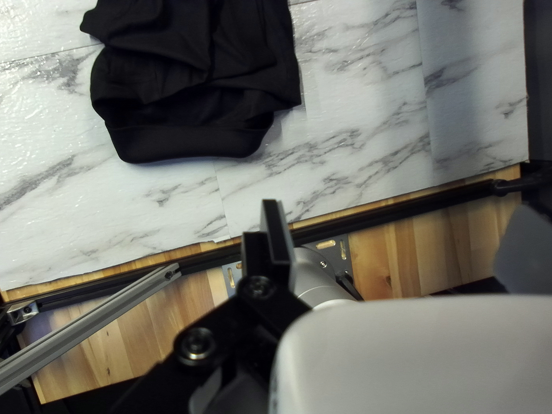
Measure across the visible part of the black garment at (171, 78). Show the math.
Real span ≈ 25.1 cm
Opposite edges: (91, 82), (297, 72)
Span in pixels = sqrt((297 - 91)^2 + (82 - 72)^2) = 206 px
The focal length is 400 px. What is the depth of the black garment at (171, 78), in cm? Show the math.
Distance from the camera = focal length * real span / span in pixels = 400 * 25.1 / 206 = 48.7 cm
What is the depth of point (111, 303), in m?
0.460
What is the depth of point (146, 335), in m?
0.571
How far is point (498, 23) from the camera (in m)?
0.555
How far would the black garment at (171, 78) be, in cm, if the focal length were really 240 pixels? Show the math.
Distance from the camera = focal length * real span / span in pixels = 240 * 25.1 / 206 = 29.2 cm
